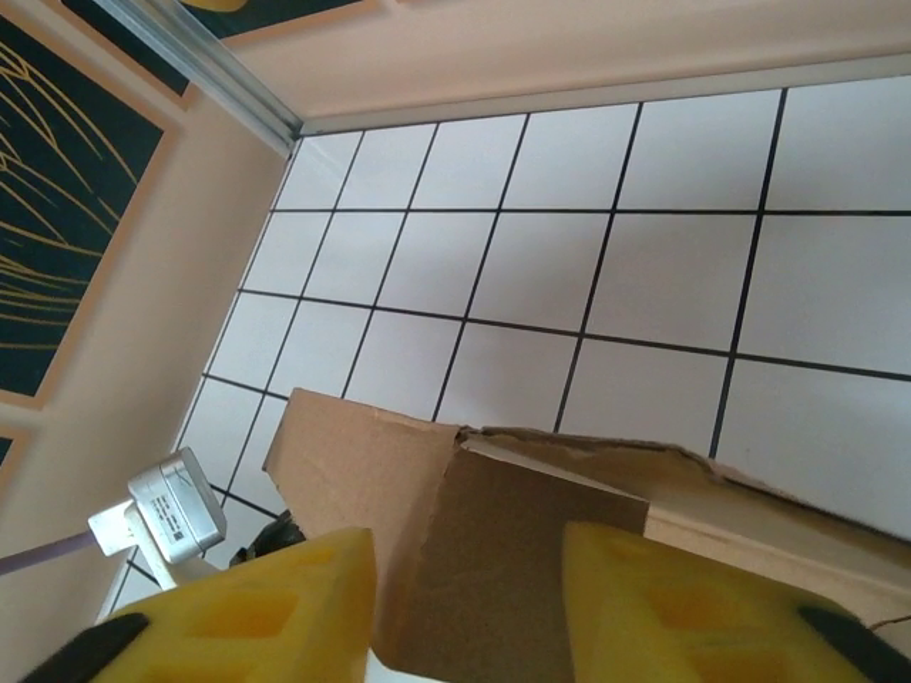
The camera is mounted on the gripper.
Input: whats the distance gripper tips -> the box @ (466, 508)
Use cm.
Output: approx. 0.9 centimetres
